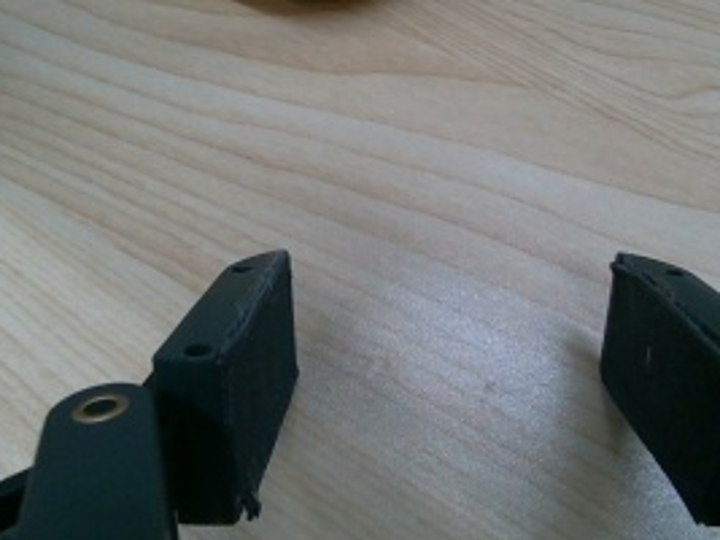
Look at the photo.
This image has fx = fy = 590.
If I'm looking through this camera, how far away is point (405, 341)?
Estimated at 0.109 m.
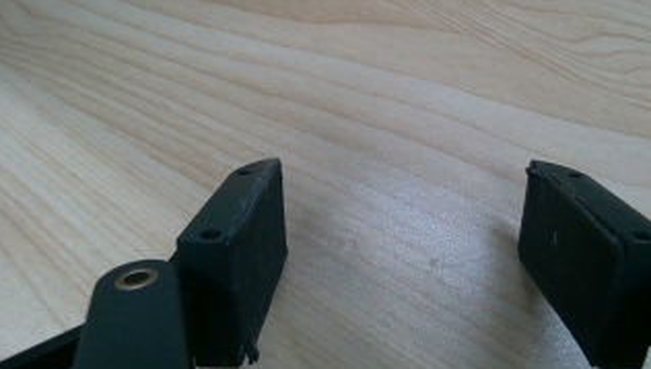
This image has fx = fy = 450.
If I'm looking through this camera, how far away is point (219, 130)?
Estimated at 0.126 m.
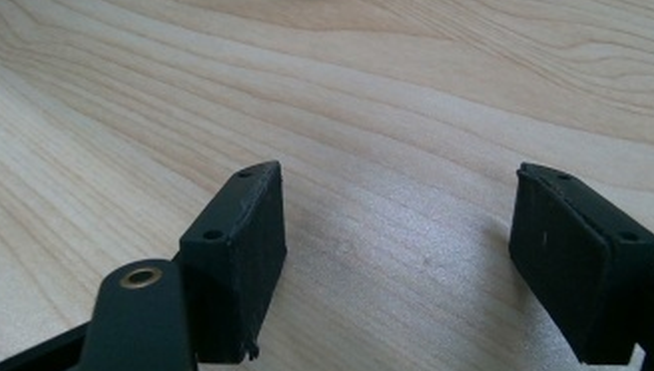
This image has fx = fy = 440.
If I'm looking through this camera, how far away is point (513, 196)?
Estimated at 0.110 m.
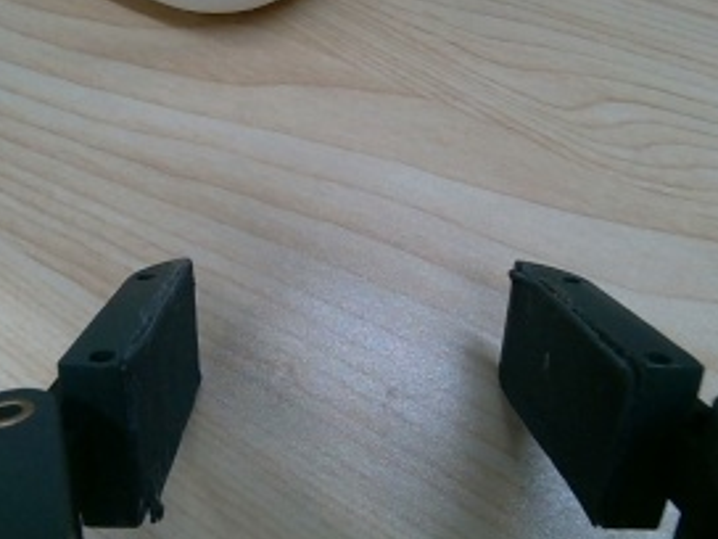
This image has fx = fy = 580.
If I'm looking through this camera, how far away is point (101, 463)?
Estimated at 0.059 m.
